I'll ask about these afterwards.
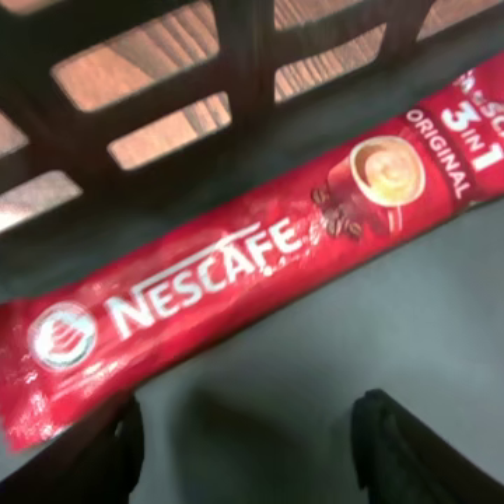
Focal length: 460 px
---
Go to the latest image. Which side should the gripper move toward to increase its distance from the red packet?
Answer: Right
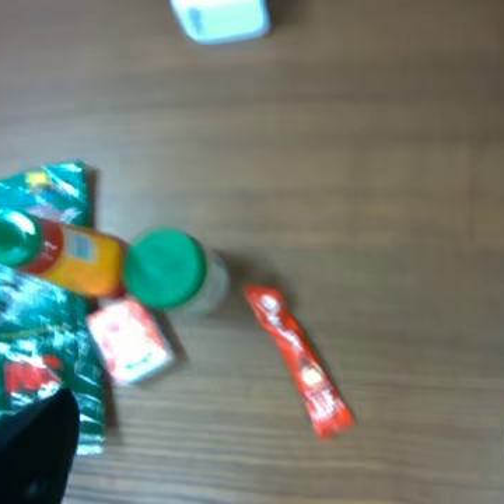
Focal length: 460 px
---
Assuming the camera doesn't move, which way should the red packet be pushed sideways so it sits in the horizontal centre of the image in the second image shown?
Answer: Left
